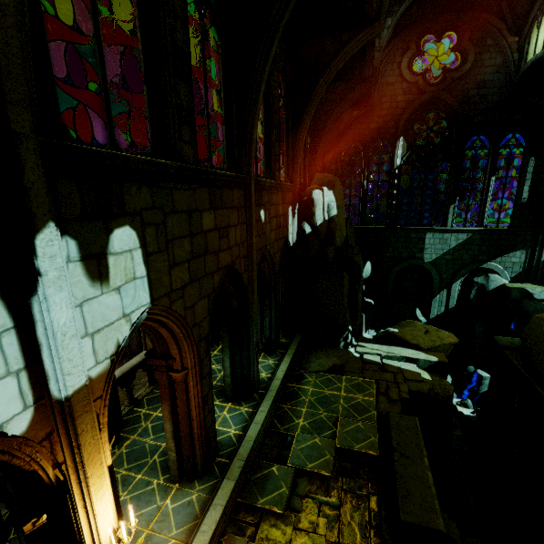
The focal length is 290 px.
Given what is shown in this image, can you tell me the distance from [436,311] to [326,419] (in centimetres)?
1943

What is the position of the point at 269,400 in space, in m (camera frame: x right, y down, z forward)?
(-0.08, 4.14, 9.38)

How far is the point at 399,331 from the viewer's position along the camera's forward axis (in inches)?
567

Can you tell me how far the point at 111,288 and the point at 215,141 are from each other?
5.64 metres

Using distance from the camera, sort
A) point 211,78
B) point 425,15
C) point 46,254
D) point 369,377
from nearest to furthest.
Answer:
1. point 46,254
2. point 211,78
3. point 369,377
4. point 425,15

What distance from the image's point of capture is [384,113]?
865 inches

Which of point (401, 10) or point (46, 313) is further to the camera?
point (401, 10)

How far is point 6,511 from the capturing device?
625 centimetres

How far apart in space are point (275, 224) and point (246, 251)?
10.2 feet

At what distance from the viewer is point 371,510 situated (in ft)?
21.6

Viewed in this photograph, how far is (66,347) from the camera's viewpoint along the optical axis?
328 cm

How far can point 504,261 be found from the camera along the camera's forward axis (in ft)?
72.0

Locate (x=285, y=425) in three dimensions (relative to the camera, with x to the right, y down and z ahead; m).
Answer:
(0.43, 4.73, 8.91)

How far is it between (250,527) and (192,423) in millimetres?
2487

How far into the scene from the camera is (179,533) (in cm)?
580

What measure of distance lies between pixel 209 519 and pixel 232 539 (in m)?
0.61

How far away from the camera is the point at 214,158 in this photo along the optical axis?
8349 mm

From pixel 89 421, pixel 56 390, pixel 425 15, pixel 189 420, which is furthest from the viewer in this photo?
pixel 425 15

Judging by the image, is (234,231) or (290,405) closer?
(234,231)

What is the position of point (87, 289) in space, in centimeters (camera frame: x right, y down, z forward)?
(-229, 21, 365)

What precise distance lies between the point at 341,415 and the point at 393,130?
69.5 feet

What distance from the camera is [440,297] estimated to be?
2388 cm

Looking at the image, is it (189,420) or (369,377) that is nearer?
(189,420)
